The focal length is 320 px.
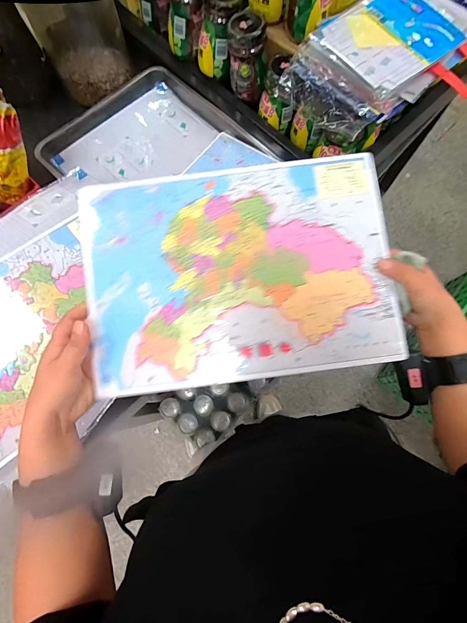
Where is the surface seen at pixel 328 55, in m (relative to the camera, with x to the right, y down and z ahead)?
(0.178, -0.478, 0.596)

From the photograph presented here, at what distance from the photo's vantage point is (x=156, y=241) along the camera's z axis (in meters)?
0.40

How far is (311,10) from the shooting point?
609 mm

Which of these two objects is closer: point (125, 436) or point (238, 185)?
point (238, 185)

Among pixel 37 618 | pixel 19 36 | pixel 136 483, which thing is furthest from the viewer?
pixel 136 483

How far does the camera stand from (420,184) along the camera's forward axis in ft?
5.08

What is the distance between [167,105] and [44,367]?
719mm

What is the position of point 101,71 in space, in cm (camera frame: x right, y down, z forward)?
(-30.1, -54.7, 72.9)

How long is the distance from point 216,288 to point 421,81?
1.968 feet

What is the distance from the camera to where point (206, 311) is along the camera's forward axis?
38.8cm

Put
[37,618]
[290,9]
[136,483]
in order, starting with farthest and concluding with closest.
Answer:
1. [136,483]
2. [290,9]
3. [37,618]

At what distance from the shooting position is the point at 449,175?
1629mm

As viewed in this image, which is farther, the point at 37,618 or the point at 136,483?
the point at 136,483

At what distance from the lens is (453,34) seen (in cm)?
59.6

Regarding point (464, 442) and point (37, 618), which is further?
point (464, 442)

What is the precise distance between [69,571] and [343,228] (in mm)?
476

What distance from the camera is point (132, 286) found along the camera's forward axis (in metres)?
0.39

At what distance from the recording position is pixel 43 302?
48.0cm

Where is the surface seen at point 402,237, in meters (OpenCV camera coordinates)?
(0.829, -0.364, 1.551)

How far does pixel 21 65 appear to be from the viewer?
71.0cm

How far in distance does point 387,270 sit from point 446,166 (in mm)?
1721

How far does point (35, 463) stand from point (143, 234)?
0.906 feet

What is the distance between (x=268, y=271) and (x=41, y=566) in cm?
38.0
